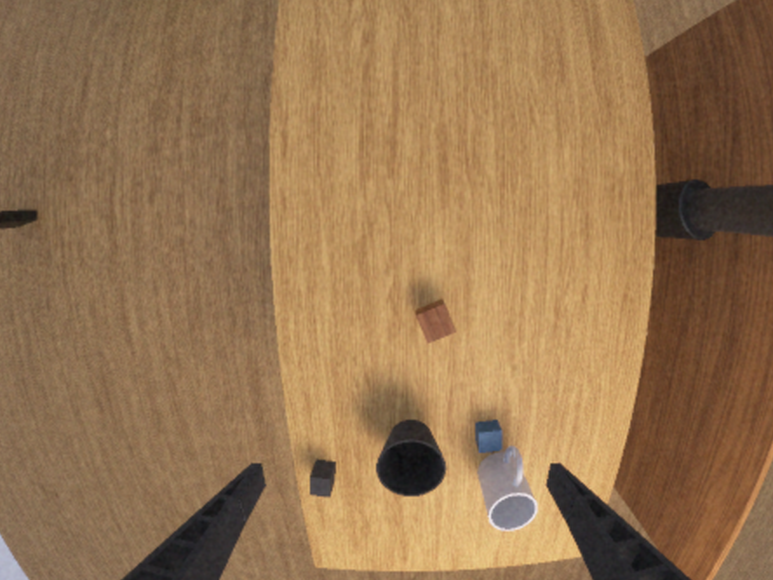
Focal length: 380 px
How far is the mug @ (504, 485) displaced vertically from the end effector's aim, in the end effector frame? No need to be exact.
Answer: Down 220 millimetres.
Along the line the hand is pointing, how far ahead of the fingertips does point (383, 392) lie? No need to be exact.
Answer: Around 376 millimetres.
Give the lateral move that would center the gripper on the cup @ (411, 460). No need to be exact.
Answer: Right 8 millimetres.
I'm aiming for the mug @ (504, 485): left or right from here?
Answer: Right.
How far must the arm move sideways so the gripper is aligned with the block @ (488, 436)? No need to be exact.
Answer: Right 110 millimetres.
